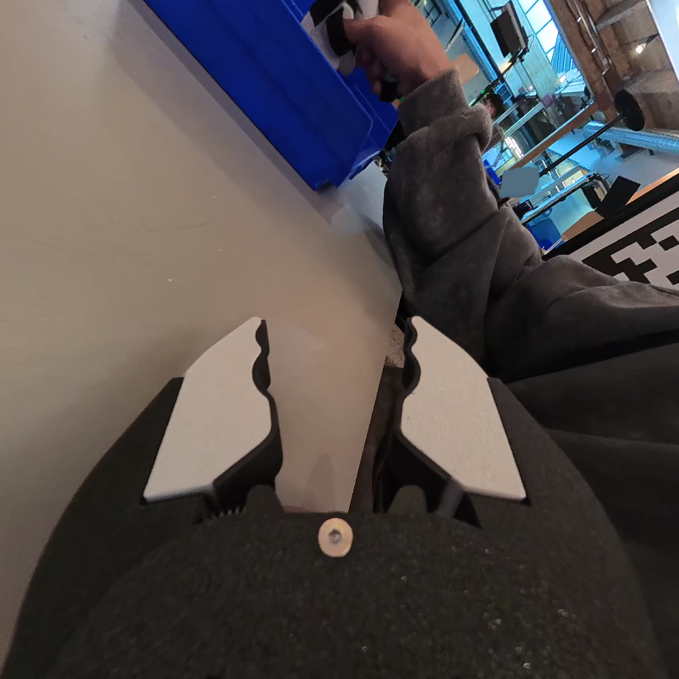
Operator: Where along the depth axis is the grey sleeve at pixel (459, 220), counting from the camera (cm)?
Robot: 37.4 cm.
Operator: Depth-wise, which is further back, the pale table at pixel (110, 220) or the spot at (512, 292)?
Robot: The spot at (512, 292) is more distant.
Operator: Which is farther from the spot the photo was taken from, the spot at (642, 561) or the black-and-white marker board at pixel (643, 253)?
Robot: That's the black-and-white marker board at pixel (643, 253).
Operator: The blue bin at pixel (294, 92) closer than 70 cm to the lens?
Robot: yep
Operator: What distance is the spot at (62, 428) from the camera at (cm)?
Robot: The camera is 11.5 cm from the spot at (62, 428).
